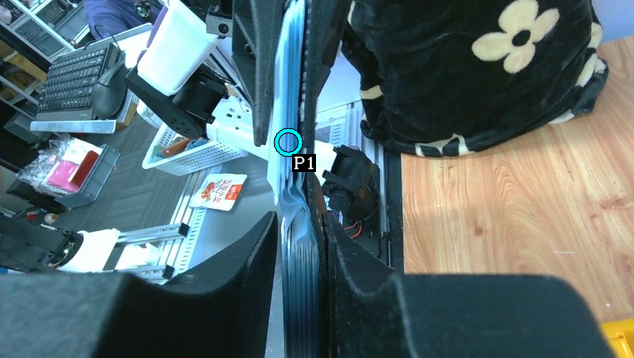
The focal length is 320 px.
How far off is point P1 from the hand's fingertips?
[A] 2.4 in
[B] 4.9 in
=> [A]
